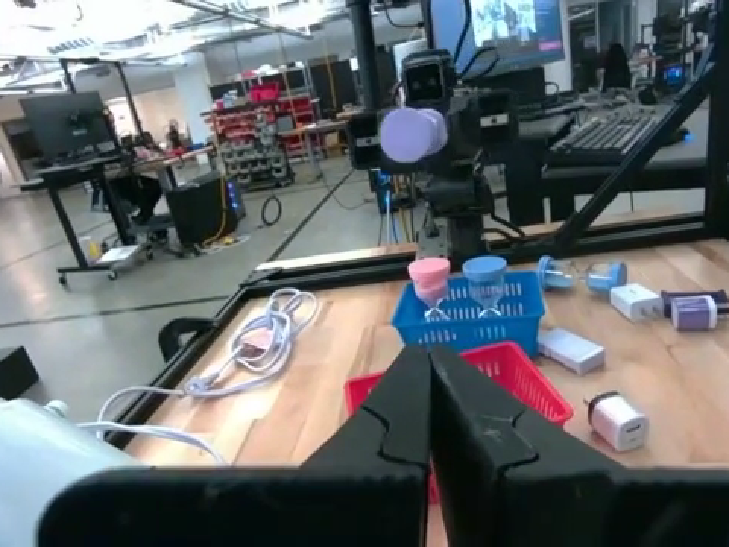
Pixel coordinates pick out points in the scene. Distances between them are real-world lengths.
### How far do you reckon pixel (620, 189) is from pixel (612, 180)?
Around 1.7 cm

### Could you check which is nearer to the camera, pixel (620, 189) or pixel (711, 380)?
Pixel (711, 380)

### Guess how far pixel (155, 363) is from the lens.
Around 252.1 cm

